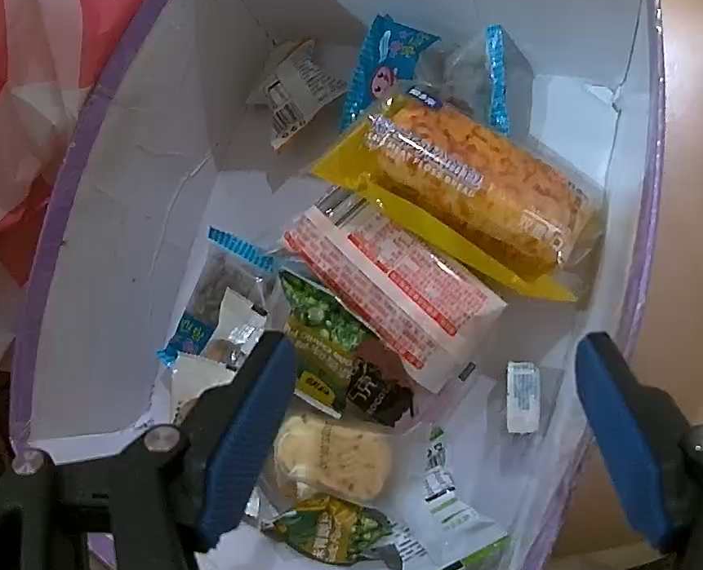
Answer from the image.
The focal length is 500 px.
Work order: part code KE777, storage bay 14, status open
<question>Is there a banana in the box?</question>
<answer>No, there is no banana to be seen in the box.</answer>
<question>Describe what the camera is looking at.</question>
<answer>The camera looks down into an open white box with purple edges that holds an assortment of wrapped snacks. Two black gripper fingers with blue pads reach in from the lower left and lower right. Some red and white material is visible outside the box on the left.</answer>
<question>What is the distance between the camera and the blue packet at (x=384, y=70)? I need it in cm. Return JSON.</question>
<answer>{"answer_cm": 24.1}</answer>
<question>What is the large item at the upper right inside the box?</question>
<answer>It is an orange-brown baked-looking snack in a clear and yellow wrapper.</answer>
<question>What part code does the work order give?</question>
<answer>The part code on the work order is KE777.</answer>
